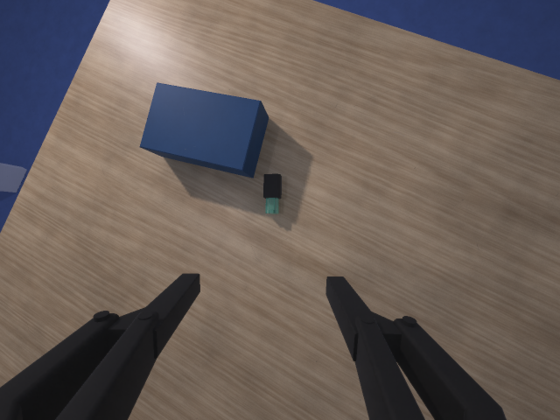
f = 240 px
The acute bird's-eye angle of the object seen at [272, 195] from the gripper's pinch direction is 90°.
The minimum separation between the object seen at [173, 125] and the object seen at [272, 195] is 13mm.
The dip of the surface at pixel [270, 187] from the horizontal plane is 0°.
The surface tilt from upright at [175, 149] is 89°.
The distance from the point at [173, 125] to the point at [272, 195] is 113mm.
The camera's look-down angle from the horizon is 80°.
